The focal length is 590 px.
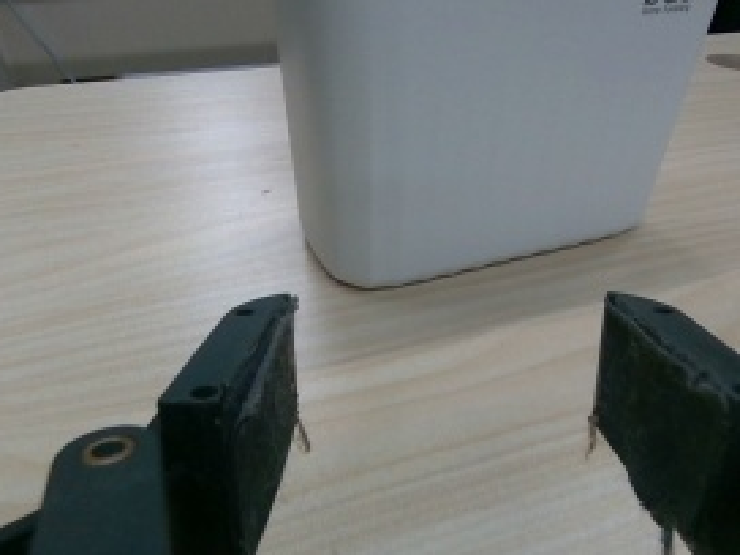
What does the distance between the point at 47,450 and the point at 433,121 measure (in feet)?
0.47

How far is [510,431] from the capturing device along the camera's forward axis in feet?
0.54

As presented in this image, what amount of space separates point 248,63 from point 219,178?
1.35 m

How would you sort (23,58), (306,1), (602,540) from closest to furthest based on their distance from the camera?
(602,540), (306,1), (23,58)

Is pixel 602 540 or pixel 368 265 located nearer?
pixel 602 540

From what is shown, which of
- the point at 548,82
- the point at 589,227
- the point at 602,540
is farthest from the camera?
the point at 589,227

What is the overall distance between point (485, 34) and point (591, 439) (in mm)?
121

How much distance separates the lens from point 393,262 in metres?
0.21

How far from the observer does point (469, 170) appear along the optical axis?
0.20 m

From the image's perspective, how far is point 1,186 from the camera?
0.28 m

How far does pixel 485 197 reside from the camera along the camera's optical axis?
20.7 centimetres

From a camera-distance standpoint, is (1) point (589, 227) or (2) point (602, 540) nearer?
(2) point (602, 540)

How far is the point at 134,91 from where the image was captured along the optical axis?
39.5 cm

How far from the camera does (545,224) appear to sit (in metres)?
0.23

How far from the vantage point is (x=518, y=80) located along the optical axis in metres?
0.18

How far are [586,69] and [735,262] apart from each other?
11.7 centimetres

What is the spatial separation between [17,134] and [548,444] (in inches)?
12.77

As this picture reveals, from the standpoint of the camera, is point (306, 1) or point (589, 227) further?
point (589, 227)

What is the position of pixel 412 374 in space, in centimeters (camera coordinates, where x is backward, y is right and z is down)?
(-18.4, 1.3, 3.0)

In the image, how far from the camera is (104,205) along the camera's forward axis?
10.62 inches

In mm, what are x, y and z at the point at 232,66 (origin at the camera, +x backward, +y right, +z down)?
(-1520, -343, -530)

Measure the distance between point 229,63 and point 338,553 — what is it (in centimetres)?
154.5

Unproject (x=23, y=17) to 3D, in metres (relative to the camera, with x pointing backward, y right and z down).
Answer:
(-1.345, -0.757, -0.569)
